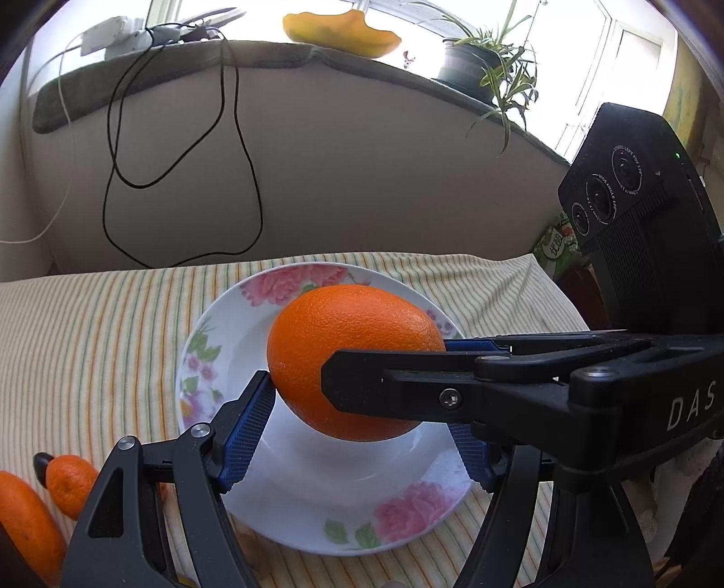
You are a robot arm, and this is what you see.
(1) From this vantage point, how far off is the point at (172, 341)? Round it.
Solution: 16 cm
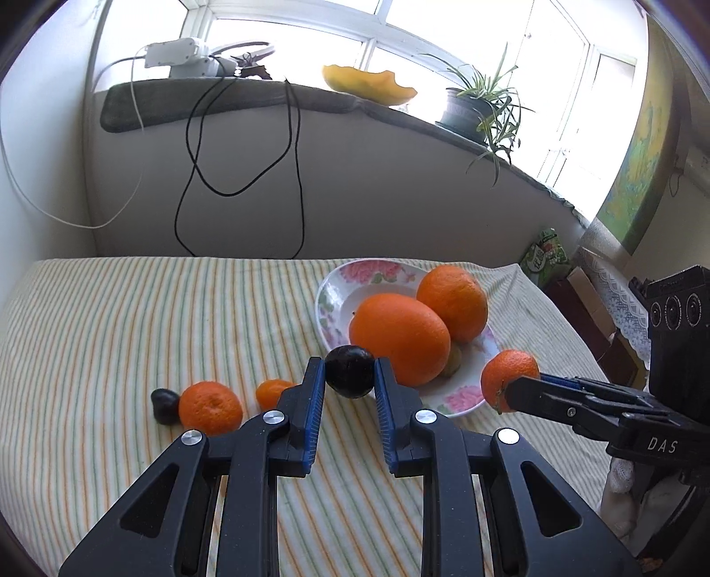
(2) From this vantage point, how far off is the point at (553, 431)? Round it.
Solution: 20 cm
